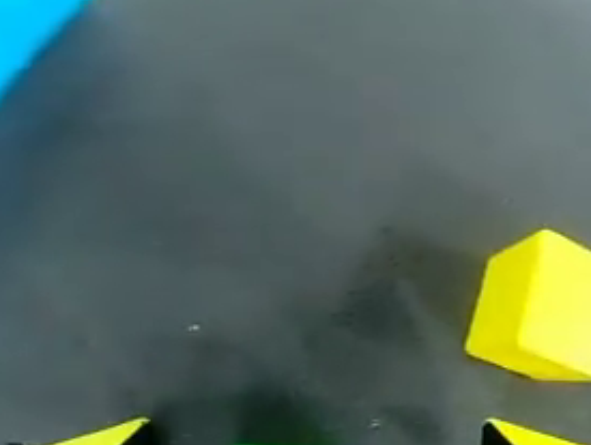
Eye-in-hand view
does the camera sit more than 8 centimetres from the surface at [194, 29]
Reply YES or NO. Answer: YES
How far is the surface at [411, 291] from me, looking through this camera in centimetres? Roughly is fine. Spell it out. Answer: eleven centimetres
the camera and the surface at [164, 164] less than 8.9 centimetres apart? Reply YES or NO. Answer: NO
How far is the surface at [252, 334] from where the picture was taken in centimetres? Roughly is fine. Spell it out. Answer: eleven centimetres
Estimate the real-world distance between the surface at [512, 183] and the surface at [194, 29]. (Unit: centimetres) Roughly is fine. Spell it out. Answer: eleven centimetres
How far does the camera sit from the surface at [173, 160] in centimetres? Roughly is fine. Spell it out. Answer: twelve centimetres
